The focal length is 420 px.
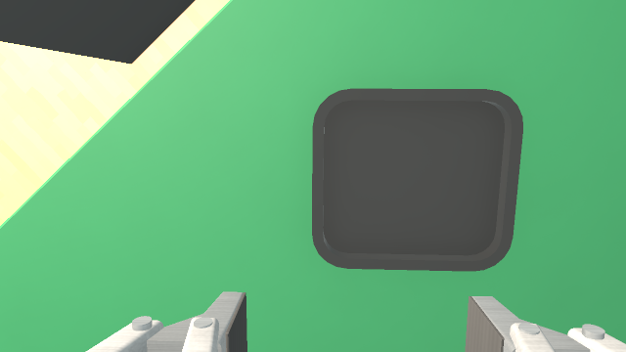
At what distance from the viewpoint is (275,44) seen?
0.860 feet

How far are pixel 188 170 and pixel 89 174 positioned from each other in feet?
0.222

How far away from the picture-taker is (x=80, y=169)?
28.2cm

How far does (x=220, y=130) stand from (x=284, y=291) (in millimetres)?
119

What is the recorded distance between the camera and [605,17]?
0.251 meters

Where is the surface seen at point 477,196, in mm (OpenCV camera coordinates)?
(107, 13, 271)

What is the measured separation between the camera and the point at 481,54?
0.258 metres

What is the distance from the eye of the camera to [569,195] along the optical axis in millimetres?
272

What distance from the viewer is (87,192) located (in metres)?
0.285

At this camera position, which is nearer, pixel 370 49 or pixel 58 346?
pixel 370 49

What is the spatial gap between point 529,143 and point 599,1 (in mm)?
91

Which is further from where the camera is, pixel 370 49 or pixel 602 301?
pixel 602 301

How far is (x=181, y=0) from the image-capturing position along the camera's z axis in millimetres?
1067

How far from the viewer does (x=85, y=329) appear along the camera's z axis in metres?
0.304

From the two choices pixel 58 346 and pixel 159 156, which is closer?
pixel 159 156

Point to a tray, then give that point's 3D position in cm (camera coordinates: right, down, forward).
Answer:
[415,178], at (6.6, 0.2, 27.1)

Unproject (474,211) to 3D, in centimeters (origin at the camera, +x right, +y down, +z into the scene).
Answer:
(10.6, 2.3, 27.3)

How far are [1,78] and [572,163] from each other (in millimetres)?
1421
